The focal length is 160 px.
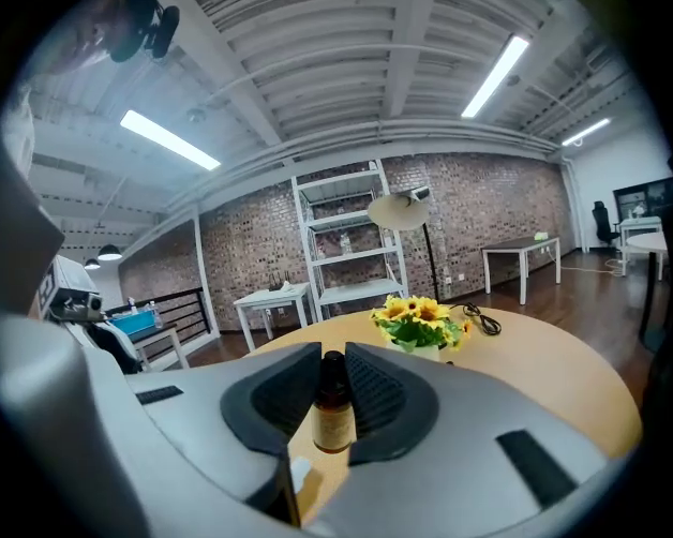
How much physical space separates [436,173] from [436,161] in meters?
0.228

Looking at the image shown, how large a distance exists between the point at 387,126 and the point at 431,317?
255.7 centimetres

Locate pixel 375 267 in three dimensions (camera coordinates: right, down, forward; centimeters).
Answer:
(56.6, -2.2, 230.0)

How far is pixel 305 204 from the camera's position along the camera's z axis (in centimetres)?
208.3

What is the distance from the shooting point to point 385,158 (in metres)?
2.159

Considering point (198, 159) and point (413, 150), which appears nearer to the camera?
point (198, 159)

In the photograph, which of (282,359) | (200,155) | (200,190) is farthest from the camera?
(200,190)

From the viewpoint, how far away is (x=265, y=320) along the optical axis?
2.243m

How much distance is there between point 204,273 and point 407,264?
3458 millimetres

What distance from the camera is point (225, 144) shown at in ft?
5.675

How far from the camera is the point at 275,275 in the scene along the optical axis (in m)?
2.457

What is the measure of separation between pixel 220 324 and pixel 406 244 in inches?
141.07

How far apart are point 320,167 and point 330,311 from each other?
2.220 meters

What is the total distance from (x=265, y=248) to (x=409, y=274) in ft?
7.444

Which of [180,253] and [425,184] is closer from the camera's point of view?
[425,184]

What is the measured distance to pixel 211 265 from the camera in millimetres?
2540

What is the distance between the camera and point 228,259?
250.3 centimetres

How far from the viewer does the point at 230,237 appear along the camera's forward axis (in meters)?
2.465

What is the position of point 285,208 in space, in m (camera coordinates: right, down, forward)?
(-0.797, -0.949, 2.357)

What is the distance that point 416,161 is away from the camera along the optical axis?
2.122 m

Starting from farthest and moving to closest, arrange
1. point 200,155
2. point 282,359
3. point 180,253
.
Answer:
point 180,253
point 200,155
point 282,359

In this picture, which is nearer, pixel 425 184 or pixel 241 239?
pixel 425 184

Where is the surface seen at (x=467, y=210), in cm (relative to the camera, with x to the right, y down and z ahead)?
(212.7, -91.5, 210.8)
